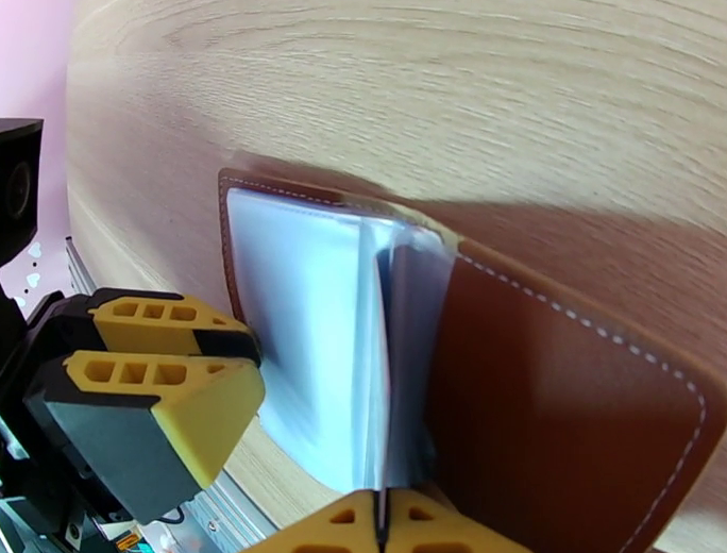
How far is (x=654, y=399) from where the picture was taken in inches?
2.72

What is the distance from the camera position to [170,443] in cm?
11.0

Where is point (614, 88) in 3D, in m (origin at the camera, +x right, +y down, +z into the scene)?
(0.044, -0.034, 0.064)

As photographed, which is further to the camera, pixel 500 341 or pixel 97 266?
pixel 97 266

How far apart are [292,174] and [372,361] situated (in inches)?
2.35

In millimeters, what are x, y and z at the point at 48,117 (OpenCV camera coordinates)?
(-407, -206, 431)

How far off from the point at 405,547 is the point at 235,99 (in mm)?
143

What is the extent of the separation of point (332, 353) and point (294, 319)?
17 millimetres

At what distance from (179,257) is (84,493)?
125 millimetres

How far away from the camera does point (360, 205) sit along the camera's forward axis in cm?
11.5

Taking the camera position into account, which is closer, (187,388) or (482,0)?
(482,0)

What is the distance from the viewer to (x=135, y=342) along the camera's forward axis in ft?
0.47

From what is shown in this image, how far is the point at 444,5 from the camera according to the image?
3.25 inches

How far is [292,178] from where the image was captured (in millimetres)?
132

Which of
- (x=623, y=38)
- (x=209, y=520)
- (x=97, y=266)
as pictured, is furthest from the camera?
(x=97, y=266)

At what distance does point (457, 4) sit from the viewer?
80 millimetres

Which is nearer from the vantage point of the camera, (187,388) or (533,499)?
(533,499)

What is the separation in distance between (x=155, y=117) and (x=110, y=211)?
0.435 ft

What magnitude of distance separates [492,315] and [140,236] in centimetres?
22.8

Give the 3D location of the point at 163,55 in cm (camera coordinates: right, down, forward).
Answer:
(-9.8, -10.7, 18.0)

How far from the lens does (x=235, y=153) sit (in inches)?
5.94

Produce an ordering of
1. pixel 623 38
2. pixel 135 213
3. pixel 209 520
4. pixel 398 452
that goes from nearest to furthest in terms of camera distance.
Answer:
pixel 623 38
pixel 398 452
pixel 135 213
pixel 209 520

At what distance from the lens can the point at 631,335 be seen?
7.2cm
